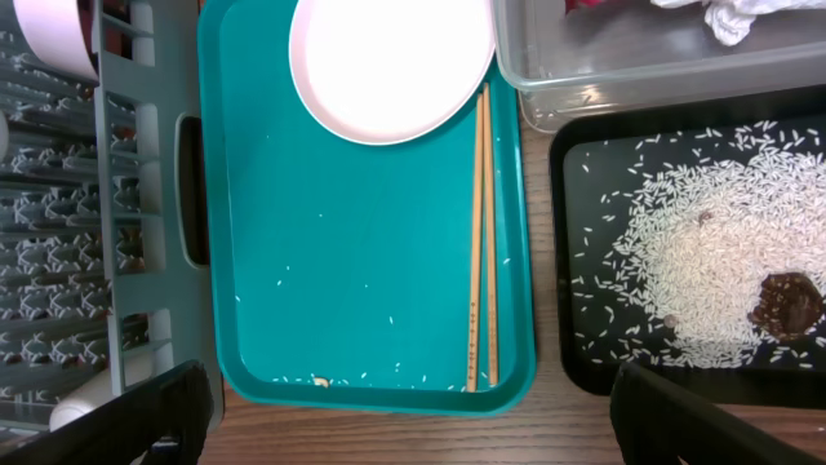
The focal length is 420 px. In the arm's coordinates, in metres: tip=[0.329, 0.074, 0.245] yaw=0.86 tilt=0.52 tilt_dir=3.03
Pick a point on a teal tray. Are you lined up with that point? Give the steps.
Teal tray: pixel (340, 213)
Spot straight below the gripper: (507, 273)
Offset right in the image ≈ -0.148 m
Offset up in the image ≈ 0.048 m
Image right, in the arm's axes = (cos(yaw), sin(yaw)) = (cos(0.86), sin(0.86)) = (0.652, 0.758)
Image up, in the arm's axes = (-sin(yaw), cos(yaw)) = (-0.758, 0.652)
Move = offset right × image right + offset up × image up = -0.148 × (0.652, 0.758) + 0.048 × (-0.758, 0.652) = (-0.133, -0.081) m
New position = tip + move = (0.329, 0.074) + (-0.133, -0.081) = (0.196, -0.007) m
Length of the move = √((-0.133)² + (-0.081)²) = 0.156 m
Lined up (within 0.02 m)? 0.156 ≥ 0.02, so no
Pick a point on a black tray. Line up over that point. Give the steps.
Black tray: pixel (762, 382)
Spot straight below the gripper: (507, 273)
Offset right in the image ≈ 0.165 m
Offset up in the image ≈ -0.065 m
Image right, in the arm's axes = (cos(yaw), sin(yaw)) = (cos(0.86), sin(0.86)) = (0.652, 0.758)
Image up, in the arm's axes = (-sin(yaw), cos(yaw)) = (-0.758, 0.652)
Move = offset right × image right + offset up × image up = 0.165 × (0.652, 0.758) + (-0.065) × (-0.758, 0.652) = (0.157, 0.083) m
New position = tip + move = (0.329, 0.074) + (0.157, 0.083) = (0.486, 0.157) m
Length of the move = √(0.157² + 0.083²) = 0.178 m
Lined up to begin with (within 0.02 m)? 0.178 ≥ 0.02, so no
